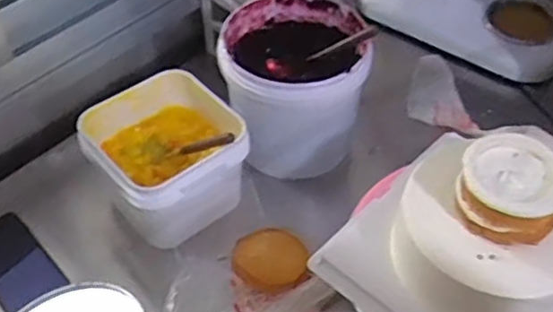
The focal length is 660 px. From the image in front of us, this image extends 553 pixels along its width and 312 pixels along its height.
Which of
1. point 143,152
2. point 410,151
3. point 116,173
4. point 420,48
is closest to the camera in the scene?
point 116,173

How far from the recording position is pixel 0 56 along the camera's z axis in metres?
0.872

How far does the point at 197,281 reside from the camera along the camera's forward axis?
0.854m

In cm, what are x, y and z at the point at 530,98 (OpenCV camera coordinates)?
(42.5, -9.7, 108.6)

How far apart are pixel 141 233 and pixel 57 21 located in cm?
56.9

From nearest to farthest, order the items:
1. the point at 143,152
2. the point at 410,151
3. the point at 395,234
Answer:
the point at 395,234 < the point at 143,152 < the point at 410,151

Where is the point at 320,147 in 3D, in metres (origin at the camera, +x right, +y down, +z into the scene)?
(0.062, -0.012, 0.925)

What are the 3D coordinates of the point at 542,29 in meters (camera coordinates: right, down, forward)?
(0.494, -0.236, 1.207)

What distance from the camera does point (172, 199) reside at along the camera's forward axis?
0.796m

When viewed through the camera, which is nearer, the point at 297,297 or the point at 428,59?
the point at 297,297

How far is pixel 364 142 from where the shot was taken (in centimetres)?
95.7

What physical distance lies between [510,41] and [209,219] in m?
0.598

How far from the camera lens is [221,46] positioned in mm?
877

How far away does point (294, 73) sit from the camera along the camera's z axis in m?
0.926

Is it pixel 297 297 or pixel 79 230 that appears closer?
pixel 297 297

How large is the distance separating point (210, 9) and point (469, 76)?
44.5 cm

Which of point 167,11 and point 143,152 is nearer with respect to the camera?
point 143,152

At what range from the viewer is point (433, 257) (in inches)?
23.87

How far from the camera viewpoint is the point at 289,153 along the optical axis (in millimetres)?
917

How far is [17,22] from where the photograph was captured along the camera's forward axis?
1.293 meters

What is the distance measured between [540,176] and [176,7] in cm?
65.2

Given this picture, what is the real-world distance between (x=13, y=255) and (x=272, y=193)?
14.09 inches

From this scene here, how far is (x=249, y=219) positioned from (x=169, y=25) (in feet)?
1.092
